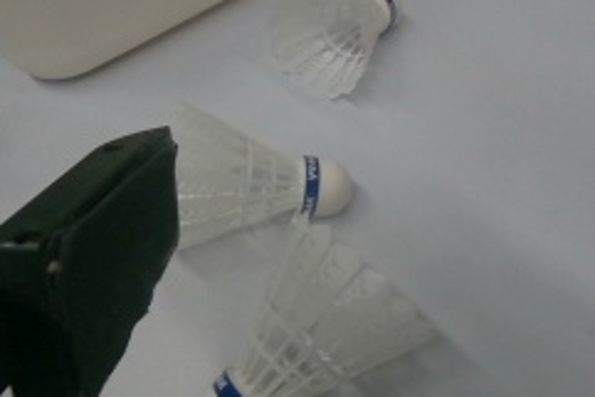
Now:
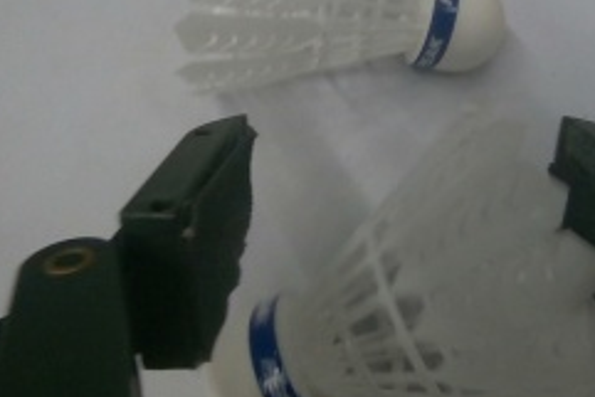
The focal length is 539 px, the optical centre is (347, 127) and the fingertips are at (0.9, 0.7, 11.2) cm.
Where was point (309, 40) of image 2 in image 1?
[235, 208]
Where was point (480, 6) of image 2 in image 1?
[332, 175]
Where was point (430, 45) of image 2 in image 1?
[307, 201]
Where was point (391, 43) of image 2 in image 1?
[285, 203]
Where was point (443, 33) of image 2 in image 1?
[313, 193]
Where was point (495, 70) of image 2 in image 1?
[352, 212]
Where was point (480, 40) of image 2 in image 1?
[336, 194]
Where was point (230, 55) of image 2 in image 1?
[189, 221]
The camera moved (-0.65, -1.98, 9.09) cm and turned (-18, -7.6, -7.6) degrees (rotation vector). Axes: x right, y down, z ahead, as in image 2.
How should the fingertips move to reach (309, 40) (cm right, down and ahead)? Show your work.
Same point in image 1: (235, 208)
Lens distortion: small
With the camera's turn undone = (235, 208) rotated by (18, 7.6, 7.6) degrees = (310, 27)
Parallax in y = 27 - 40 = -13 px
Pixels from centre = 27 - 127 = -100 px
Depth = (focal length * move down - pixels from centre * move ahead) / parallax = (539 * (-1.98) - (-100) * 9.09) / (-13) = (-1067.22 - (-909)) / (-13) = -158.22 / (-13) = 12.2 cm
Right of the camera = (x - centre x) * depth / focal length = (309 - 347) * 12.2 / 539 = -0.9 cm
Down from the camera = (y - centre y) * depth / focal length = (40 - 127) * 12.2 / 539 = -2.0 cm
Offset = (right, down, depth) - fingertips = (-0.9, -2.0, 12.2) - (0.9, 0.7, 11.2) = (-1.8, -2.7, 1.0) cm
Would closing now pinch that exact spot? no
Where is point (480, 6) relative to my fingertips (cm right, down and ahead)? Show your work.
Same point in image 1: (332, 175)
Lens distortion: small
With the camera's turn undone = (332, 175) rotated by (18, 7.6, 7.6) degrees = (410, 6)
Parallax in x = 410 - 480 = -70 px
Pixels from centre = 410 - 347 = 63 px
Depth = (focal length * move right - pixels from centre * move ahead) / parallax = (539 * (-0.65) - 63 * 9.09) / (-70) = (-350.35 - 572.67) / (-70) = -923.02 / (-70) = 13.2 cm
Right of the camera = (x - centre x) * depth / focal length = (480 - 347) * 13.2 / 539 = 3.3 cm
Down from the camera = (y - centre y) * depth / focal length = (6 - 127) * 13.2 / 539 = -3.0 cm
Offset = (right, down, depth) - fingertips = (3.3, -3.0, 13.2) - (0.9, 0.7, 11.2) = (2.4, -3.7, 2.0) cm
Would closing now pinch that exact spot? no
